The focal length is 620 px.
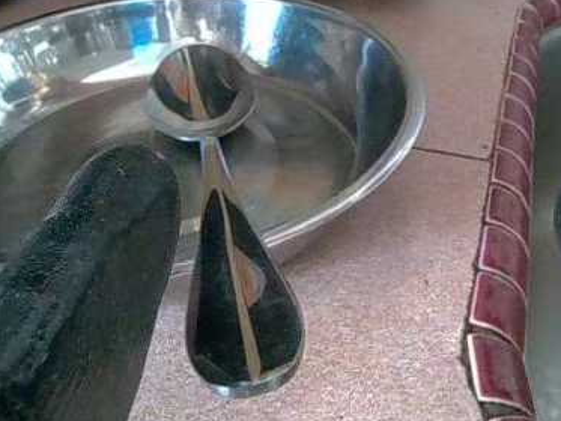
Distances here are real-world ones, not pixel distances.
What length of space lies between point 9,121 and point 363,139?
121 millimetres

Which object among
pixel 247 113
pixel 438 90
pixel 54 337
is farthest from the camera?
pixel 438 90

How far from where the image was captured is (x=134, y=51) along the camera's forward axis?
0.235 metres

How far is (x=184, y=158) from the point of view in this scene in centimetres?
20.8

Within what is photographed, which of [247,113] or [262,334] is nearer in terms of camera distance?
[262,334]

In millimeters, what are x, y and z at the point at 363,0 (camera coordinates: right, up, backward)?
(44, 112, -311)

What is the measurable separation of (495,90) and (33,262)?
0.704 feet

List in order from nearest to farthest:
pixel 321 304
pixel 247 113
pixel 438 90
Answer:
pixel 321 304, pixel 247 113, pixel 438 90

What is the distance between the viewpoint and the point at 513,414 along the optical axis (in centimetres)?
13.2

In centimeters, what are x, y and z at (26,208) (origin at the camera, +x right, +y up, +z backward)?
(-7.7, 0.1, -19.2)

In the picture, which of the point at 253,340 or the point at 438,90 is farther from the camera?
the point at 438,90

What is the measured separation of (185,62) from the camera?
8.57 inches

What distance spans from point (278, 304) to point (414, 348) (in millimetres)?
61

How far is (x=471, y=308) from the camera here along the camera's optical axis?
0.157 m

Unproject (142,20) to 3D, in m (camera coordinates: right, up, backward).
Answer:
(-0.054, 0.074, -0.235)

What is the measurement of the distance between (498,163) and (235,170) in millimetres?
92

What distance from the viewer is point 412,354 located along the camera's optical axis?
149 mm

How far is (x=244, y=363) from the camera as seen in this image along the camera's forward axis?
9.5cm

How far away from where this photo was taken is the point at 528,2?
305mm

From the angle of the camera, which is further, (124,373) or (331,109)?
(331,109)

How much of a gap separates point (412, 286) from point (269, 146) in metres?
0.076

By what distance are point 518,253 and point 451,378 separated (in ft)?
0.175

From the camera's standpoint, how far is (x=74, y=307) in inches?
2.64
